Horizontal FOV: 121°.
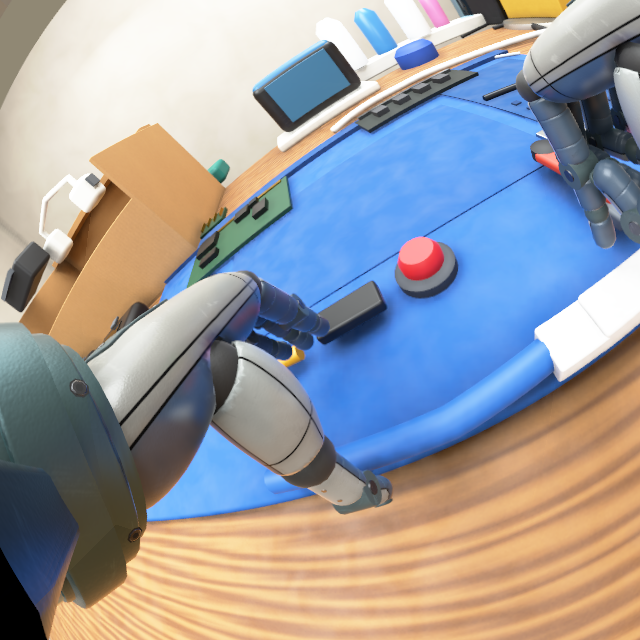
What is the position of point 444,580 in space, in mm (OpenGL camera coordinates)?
(69, -144, -113)

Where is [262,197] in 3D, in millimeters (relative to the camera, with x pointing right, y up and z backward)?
(-115, 245, -565)

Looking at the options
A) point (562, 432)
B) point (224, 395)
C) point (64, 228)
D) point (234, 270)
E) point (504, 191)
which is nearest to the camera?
point (224, 395)

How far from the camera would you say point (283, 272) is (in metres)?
0.361

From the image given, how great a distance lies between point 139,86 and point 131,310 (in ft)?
5.104

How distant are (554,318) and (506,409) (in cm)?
5.7

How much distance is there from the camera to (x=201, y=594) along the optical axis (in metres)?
0.183

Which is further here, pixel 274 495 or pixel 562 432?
pixel 274 495

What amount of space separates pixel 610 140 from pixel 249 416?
0.193m

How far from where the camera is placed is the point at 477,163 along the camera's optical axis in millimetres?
260

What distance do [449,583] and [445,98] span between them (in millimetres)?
622

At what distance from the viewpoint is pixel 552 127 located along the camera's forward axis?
0.262 feet

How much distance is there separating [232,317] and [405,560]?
16.6cm

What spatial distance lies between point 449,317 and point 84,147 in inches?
89.00

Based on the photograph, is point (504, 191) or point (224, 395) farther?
point (504, 191)

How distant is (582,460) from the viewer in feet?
0.346

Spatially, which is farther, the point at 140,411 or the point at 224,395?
the point at 224,395

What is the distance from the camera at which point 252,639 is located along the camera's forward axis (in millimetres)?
136

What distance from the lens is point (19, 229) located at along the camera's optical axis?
1510 mm

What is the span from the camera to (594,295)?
0.350 ft

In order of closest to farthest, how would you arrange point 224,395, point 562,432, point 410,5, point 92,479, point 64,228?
point 92,479, point 224,395, point 562,432, point 410,5, point 64,228

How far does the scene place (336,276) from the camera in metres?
0.295

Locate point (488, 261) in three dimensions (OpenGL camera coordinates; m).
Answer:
(0.126, 0.044, -0.199)
